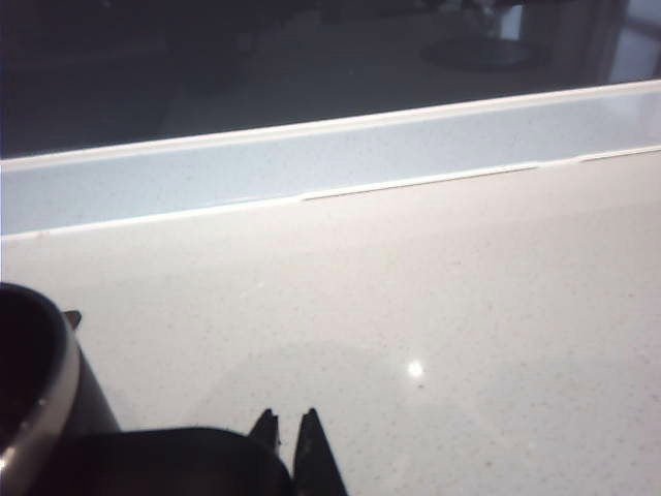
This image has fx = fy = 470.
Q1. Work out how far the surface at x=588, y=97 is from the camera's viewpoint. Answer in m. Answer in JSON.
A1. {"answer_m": 0.367}

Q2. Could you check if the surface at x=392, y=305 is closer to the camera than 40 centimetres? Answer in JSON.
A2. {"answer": true}

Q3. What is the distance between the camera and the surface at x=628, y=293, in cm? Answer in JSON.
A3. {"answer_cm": 25.6}

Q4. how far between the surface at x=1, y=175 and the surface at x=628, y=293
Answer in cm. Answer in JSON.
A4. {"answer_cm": 40.7}

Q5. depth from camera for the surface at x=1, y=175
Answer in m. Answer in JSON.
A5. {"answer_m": 0.330}

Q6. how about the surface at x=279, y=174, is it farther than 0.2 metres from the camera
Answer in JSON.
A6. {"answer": true}

